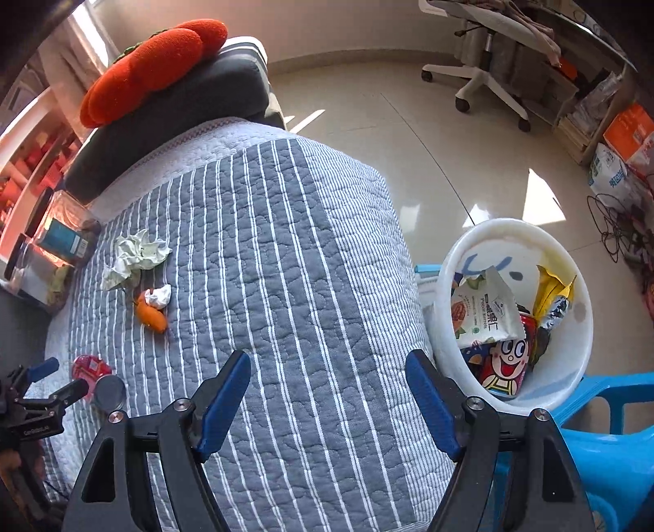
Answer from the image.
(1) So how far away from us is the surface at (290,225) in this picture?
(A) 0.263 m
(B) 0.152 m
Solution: A
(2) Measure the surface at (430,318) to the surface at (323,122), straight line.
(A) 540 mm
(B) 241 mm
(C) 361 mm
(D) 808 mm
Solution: D
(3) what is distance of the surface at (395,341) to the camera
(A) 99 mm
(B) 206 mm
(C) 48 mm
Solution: B
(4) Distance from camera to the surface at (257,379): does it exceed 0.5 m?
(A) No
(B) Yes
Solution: A
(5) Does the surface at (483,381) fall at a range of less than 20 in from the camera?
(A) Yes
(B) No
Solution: A
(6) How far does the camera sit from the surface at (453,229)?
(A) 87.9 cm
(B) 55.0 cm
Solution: B
